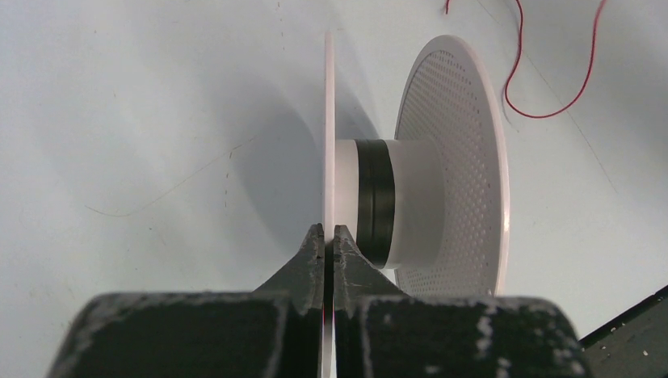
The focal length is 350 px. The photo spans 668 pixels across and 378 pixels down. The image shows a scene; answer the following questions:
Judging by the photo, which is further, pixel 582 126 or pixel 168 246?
pixel 582 126

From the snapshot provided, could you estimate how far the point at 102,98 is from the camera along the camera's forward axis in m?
0.330

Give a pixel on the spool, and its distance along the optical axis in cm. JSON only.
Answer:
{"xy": [452, 155], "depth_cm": 16.6}

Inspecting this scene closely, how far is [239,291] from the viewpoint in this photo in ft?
1.060

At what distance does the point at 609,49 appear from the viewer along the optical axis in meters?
0.347

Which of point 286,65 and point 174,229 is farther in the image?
point 286,65

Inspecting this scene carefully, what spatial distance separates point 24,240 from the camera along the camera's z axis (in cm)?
31.3

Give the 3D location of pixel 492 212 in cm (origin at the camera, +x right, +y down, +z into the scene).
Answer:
(6.3, 0.9, 13.7)

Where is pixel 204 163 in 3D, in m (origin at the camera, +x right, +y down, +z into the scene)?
(-0.121, -0.024, 0.325)

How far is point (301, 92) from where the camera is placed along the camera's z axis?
0.334 m

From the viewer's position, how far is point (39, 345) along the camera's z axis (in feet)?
0.992

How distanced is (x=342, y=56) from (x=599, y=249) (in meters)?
0.307

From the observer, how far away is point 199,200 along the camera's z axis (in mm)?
321

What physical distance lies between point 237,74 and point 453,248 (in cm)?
26.8

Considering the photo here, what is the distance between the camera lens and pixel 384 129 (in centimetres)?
33.2

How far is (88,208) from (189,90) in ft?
0.469

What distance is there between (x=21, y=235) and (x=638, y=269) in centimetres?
57.2
